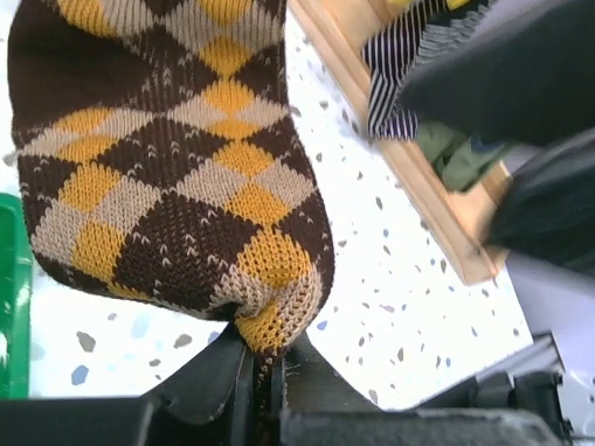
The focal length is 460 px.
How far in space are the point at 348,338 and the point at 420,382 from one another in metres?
0.127

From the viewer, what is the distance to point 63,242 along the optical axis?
10.8 centimetres

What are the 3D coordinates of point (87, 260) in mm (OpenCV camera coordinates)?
(-50, 9, 107)

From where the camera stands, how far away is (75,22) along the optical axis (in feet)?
0.367

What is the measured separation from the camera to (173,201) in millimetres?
107

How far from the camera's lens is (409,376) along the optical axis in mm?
567

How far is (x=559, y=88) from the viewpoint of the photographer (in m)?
0.117

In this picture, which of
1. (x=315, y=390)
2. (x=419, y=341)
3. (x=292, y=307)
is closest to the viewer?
(x=315, y=390)

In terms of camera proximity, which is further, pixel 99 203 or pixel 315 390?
pixel 99 203

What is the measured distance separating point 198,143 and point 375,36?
0.666 m

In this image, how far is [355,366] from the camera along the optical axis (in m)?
0.520

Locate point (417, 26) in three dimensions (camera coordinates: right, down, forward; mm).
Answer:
(159, -260, 606)

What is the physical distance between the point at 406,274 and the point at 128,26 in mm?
568

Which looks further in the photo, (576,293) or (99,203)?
(576,293)

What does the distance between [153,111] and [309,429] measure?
104mm

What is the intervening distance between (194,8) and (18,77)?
5.1 cm

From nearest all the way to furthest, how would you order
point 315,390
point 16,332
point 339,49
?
point 315,390, point 16,332, point 339,49

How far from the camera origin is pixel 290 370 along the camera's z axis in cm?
8.7

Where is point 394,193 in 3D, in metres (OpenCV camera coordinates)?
(0.145, -0.044, 0.683)

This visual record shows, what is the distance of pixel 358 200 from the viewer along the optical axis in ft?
2.052

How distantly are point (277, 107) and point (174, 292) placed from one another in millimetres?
55

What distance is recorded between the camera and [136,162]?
112 millimetres
